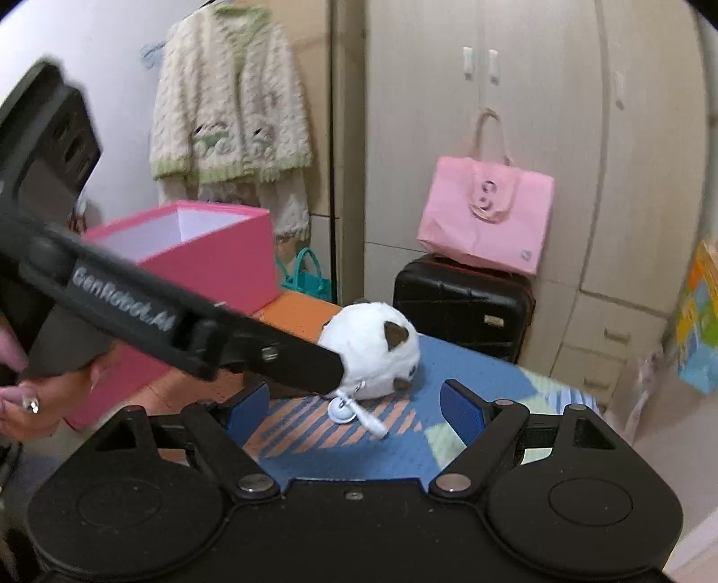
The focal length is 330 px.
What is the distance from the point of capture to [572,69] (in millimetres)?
552

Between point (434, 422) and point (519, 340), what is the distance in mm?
616

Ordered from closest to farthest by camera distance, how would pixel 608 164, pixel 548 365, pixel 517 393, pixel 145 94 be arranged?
1. pixel 517 393
2. pixel 608 164
3. pixel 548 365
4. pixel 145 94

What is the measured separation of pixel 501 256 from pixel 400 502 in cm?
79.0

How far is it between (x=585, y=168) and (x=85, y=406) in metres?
1.053

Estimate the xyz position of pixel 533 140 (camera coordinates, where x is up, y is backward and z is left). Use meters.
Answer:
(0.452, -0.706, -0.477)

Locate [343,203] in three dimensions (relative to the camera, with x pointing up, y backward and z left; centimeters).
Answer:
(40.2, -120.5, 3.6)

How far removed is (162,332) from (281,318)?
277 millimetres

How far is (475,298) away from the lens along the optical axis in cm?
75.6

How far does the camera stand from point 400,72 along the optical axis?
790 mm

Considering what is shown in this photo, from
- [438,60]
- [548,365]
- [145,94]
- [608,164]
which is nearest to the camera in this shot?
[608,164]

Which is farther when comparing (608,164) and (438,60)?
(438,60)

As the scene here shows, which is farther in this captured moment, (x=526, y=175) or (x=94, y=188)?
(x=94, y=188)

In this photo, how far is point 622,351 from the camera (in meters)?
0.792

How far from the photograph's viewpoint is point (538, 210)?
68.7 centimetres

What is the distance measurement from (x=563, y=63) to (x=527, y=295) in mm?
651

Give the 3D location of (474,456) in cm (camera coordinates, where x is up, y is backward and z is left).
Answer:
(-3.3, -6.7, -2.7)

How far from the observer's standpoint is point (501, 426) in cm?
8.2

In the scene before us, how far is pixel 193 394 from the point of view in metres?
0.257

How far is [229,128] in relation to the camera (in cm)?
87.2

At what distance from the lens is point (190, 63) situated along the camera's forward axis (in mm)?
701

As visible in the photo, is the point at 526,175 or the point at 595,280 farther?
the point at 595,280

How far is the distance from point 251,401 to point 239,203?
4.773 feet
